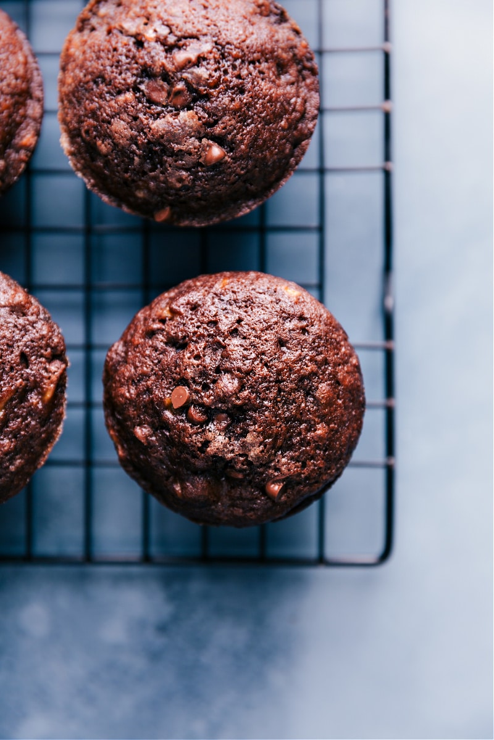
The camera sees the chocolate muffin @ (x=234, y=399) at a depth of 24 cm.
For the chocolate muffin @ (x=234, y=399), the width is 8 cm.
